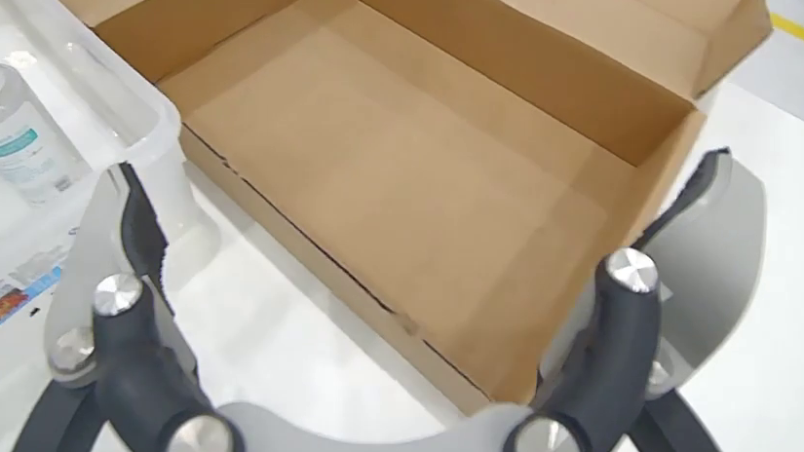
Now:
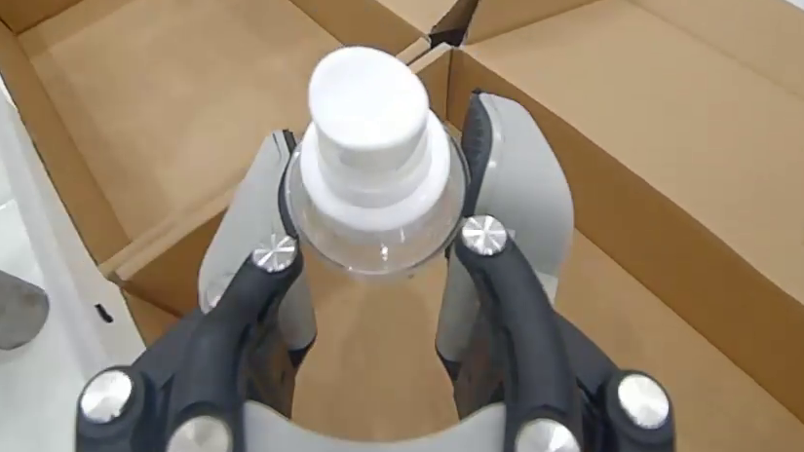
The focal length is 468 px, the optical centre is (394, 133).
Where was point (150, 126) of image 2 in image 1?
out of view
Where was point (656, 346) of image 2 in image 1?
[471, 91]
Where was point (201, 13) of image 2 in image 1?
out of view
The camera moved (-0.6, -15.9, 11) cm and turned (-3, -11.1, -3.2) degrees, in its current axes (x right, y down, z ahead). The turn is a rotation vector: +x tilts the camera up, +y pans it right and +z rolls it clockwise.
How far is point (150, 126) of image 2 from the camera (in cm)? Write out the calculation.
In image 1: out of view, so can't triangulate
Depth by eye ≈ 33.9 cm
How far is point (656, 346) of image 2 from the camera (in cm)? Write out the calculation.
In image 1: (471, 91)
Lens distortion: too large to triangulate
Depth by eye ≈ 23.8 cm
